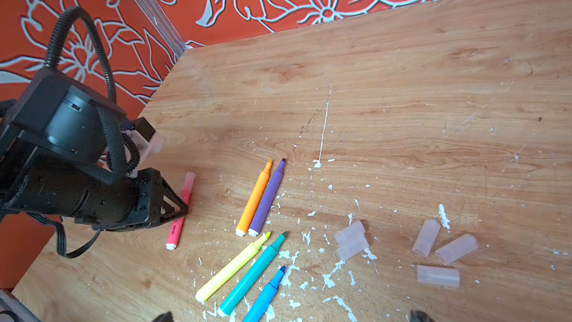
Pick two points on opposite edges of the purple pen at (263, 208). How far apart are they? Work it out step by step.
True span ≈ 12.5 cm
Endpoints: (252, 236), (283, 158)
Apparent span = √((283 - 252)² + (236 - 158)²) = 84 px
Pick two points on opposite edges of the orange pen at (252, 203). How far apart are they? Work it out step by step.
True span ≈ 12.5 cm
Endpoints: (239, 236), (271, 159)
Apparent span = √((271 - 239)² + (236 - 159)²) = 83 px
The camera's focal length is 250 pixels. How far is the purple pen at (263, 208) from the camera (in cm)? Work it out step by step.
Distance = focal length · true span / apparent span = 250 · 12.5 / 84 = 37.2 cm
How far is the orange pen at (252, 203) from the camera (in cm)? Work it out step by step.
Distance = focal length · true span / apparent span = 250 · 12.5 / 83 = 37.7 cm
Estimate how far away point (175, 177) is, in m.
0.483
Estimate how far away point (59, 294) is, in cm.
43.5
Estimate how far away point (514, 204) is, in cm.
25.6
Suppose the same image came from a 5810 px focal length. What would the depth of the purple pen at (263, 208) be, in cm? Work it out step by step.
Distance = focal length · true span / apparent span = 5810 · 12.5 / 84 = 864.6 cm
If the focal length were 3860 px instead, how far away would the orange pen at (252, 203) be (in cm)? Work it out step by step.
Distance = focal length · true span / apparent span = 3860 · 12.5 / 83 = 581.3 cm
